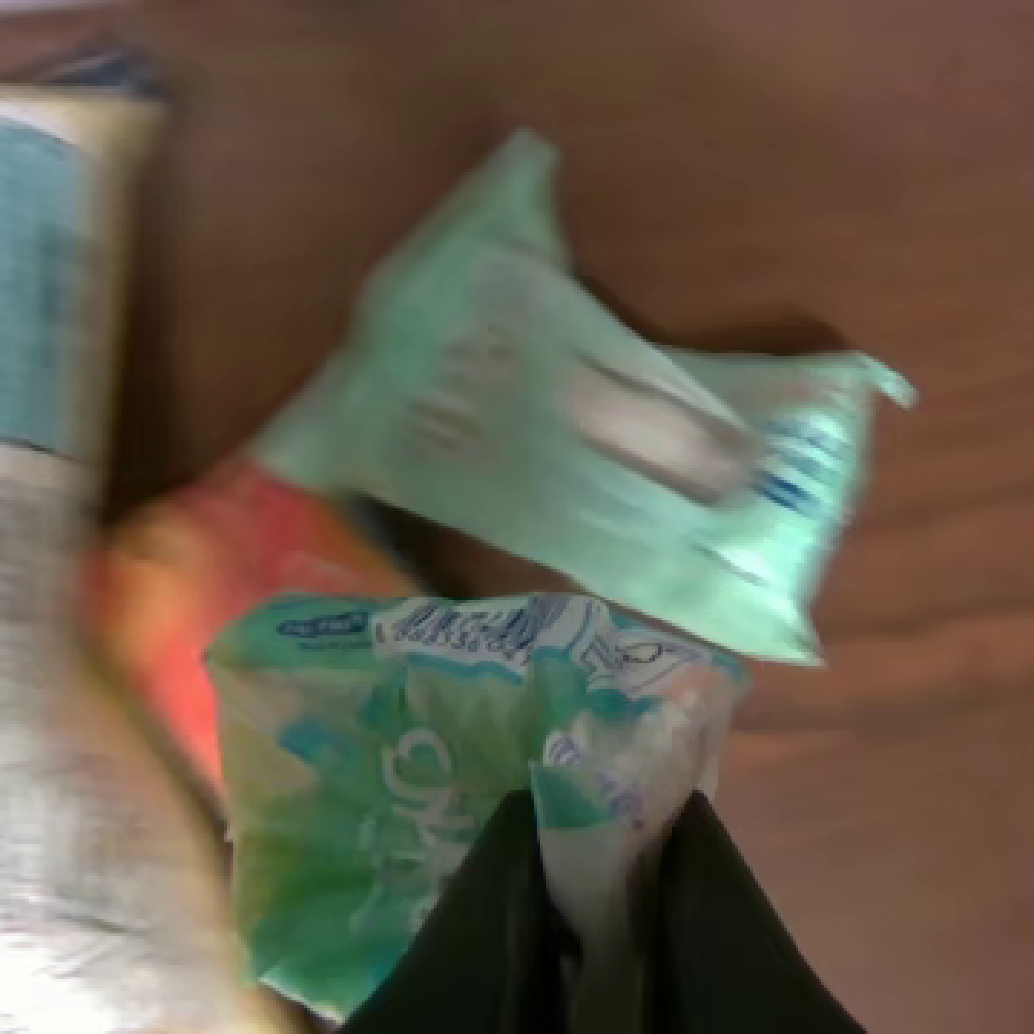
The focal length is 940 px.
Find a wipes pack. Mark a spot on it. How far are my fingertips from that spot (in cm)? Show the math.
Where the fingertips would meet: pixel (578, 848), depth ≈ 9.5 cm
Wipes pack: pixel (647, 463), depth ≈ 17.9 cm
Ahead = object depth - fingertip depth = 17.9 - 9.5 = 8.4 cm
Right of the fingertips ≈ 1.2 cm
Down from the fingertips ≈ -4.4 cm
Distance = √(ahead² + right² + down²) = √(8.4² + 1.2² + (-4.4)²) = 9.6 cm
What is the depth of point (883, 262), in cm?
24.0
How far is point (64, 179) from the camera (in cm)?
16.1
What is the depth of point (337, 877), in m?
0.11
